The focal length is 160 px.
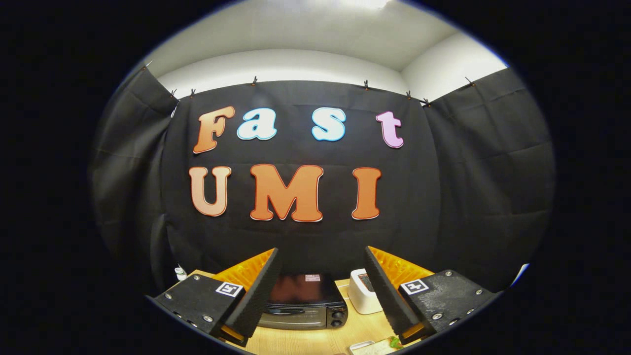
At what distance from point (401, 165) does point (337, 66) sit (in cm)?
109.9

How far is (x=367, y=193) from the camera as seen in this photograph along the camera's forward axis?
2.567ft

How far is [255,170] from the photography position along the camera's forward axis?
72.6 centimetres

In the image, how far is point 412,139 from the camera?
0.871 m

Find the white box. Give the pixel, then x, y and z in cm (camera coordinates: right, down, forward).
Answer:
[362,296], at (13.4, 40.9, 38.0)

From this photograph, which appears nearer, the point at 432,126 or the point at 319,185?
the point at 319,185

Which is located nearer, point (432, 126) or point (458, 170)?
point (458, 170)

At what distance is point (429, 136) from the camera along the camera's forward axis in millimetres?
888

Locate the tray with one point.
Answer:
(367,346)

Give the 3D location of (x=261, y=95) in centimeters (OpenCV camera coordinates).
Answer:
(-35.7, -61.3, 79.4)

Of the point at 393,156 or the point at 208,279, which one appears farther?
the point at 393,156

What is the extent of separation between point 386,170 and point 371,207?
242 millimetres

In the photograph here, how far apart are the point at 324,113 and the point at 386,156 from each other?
1.435 ft

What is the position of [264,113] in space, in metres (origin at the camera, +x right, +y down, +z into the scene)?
(-0.307, -0.451, 0.779)

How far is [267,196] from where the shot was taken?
2.366ft

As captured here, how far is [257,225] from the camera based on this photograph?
0.706m

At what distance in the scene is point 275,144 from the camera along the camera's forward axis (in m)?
0.759

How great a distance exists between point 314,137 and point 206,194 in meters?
0.663

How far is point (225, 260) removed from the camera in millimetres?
671
